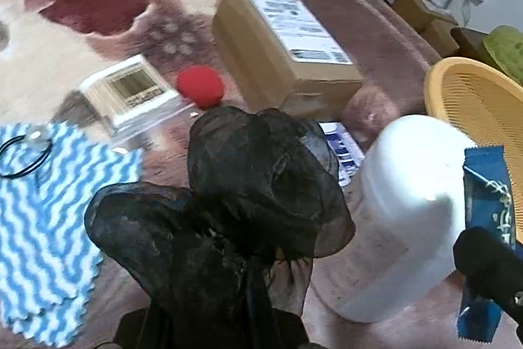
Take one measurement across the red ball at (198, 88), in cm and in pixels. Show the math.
Actual span ≈ 4.0 cm
Edge pixels: (182, 96), (221, 77)
Span in pixels = √((221 − 182)² + (96 − 77)²) = 43 px
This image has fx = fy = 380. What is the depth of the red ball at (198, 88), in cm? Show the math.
Distance = focal length × actual span / span in pixels = 380 × 4.0 / 43 = 35.3 cm
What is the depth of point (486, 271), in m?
0.109
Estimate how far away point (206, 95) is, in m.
0.340
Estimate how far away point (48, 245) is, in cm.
26.0
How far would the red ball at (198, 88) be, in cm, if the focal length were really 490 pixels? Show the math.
Distance = focal length × actual span / span in pixels = 490 × 4.0 / 43 = 45.6 cm
